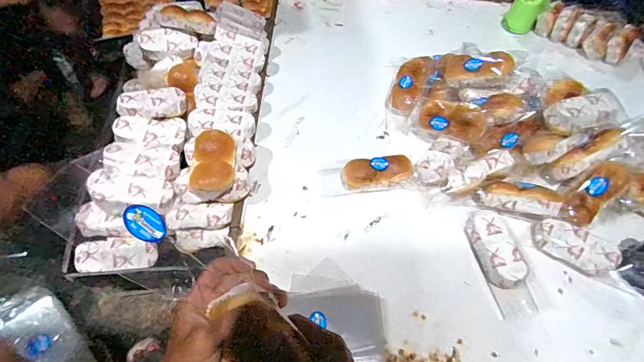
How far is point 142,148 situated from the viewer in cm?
73.0

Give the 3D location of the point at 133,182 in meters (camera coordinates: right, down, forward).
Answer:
(-0.355, 0.003, 0.691)

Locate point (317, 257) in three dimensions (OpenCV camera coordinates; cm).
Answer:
(-0.8, 14.5, 68.9)

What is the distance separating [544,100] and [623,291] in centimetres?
39.9

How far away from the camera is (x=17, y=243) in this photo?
2.745 feet

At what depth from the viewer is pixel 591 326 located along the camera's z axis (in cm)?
64.2

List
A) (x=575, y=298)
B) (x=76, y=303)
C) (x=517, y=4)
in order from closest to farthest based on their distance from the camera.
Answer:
(x=575, y=298) → (x=76, y=303) → (x=517, y=4)

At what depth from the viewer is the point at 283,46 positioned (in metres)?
1.029

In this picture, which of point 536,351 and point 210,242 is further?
point 210,242

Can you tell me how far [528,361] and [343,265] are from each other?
338 millimetres

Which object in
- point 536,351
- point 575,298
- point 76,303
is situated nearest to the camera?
point 536,351

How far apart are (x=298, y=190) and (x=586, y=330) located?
582 millimetres

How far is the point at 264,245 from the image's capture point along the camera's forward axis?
693 millimetres

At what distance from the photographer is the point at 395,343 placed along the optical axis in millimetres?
607

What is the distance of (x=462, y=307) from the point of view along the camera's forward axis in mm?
644

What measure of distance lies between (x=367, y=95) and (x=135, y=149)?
1.804ft

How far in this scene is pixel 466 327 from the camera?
2.059 ft

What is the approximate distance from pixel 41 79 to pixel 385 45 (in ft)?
3.007

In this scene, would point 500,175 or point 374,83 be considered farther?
point 374,83

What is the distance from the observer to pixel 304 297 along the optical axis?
63.5cm

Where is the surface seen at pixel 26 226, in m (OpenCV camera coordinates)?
(-0.682, 0.105, 0.851)

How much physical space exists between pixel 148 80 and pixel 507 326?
3.121 feet

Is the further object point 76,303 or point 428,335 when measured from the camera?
point 76,303
